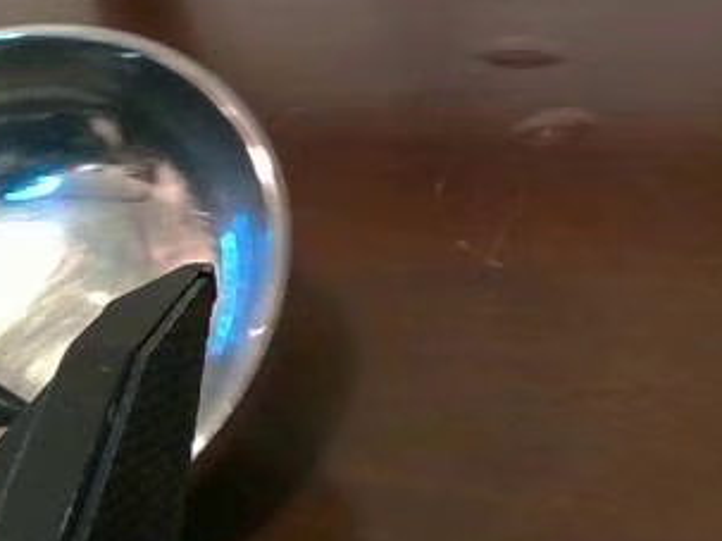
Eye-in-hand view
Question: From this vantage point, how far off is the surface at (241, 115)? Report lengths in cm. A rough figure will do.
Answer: 30 cm.

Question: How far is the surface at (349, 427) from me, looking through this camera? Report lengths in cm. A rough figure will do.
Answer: 30 cm.

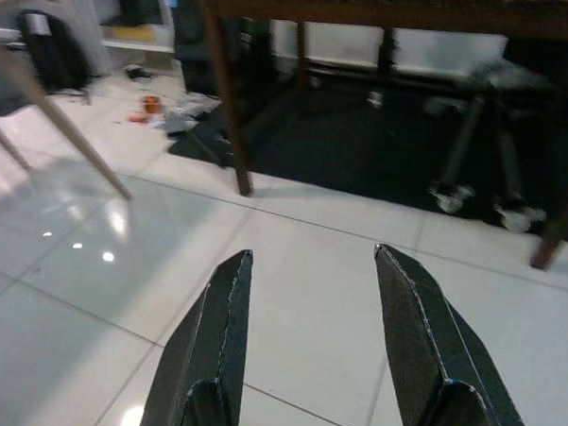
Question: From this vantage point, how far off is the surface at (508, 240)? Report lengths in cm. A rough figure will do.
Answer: 103 cm.

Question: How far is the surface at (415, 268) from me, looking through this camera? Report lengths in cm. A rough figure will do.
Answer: 10 cm.

